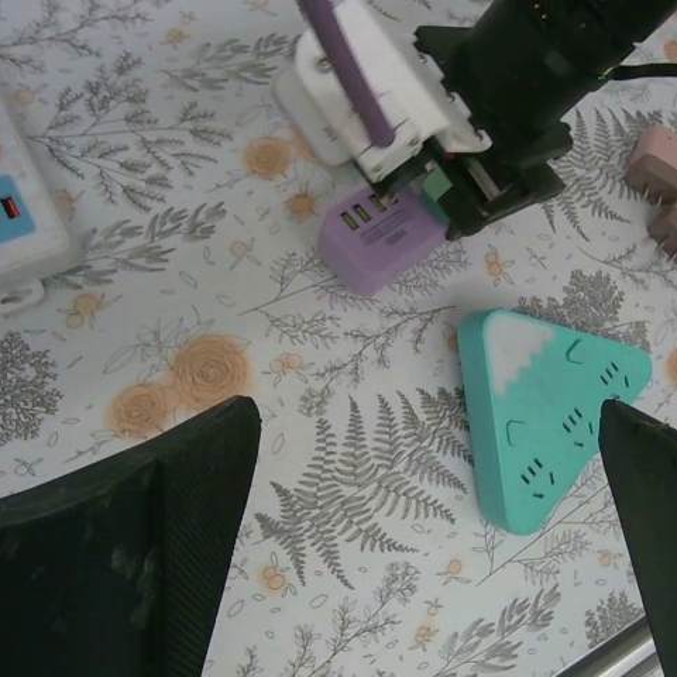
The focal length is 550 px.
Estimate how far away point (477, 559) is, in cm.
34.5
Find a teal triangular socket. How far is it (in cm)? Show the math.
Pixel: (547, 409)
Opposite edges: (503, 529), (562, 326)
Size in the image = sqrt((562 - 503)^2 + (529 - 326)^2) = 211 px
Actual size: about 12.7 cm
Distance from the camera = focal length * actual size / size in the image = 550 * 12.7 / 211 = 33.1 cm
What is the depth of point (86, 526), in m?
0.076
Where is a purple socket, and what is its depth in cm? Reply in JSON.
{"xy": [378, 240], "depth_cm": 32.1}
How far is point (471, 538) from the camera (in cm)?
34.7
